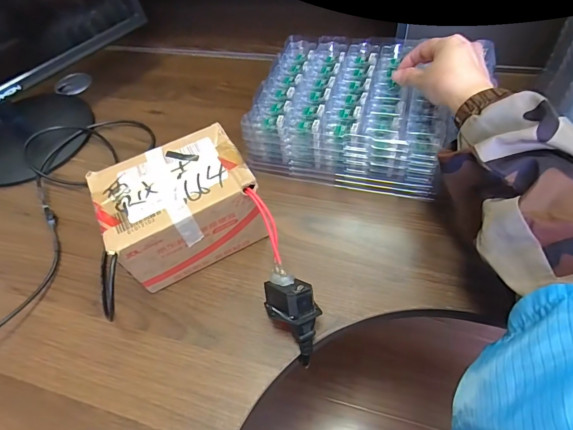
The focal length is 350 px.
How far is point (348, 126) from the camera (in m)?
0.414
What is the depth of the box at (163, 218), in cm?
36.9
